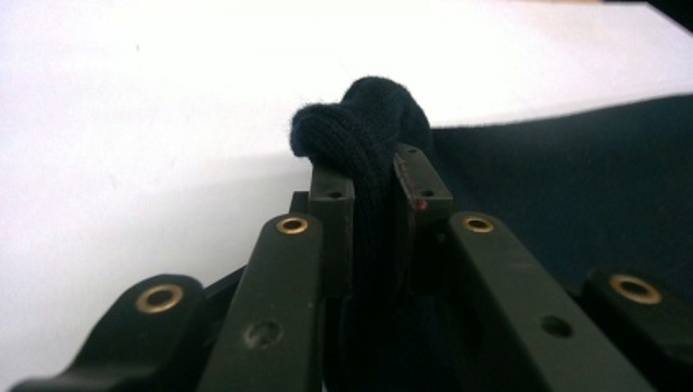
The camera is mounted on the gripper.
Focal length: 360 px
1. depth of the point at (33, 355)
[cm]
9.6
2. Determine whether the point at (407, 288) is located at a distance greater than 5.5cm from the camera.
yes
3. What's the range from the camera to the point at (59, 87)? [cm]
15.5
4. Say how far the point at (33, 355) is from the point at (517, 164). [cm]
21.3
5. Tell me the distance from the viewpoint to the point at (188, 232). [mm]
129
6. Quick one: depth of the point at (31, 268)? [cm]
10.9
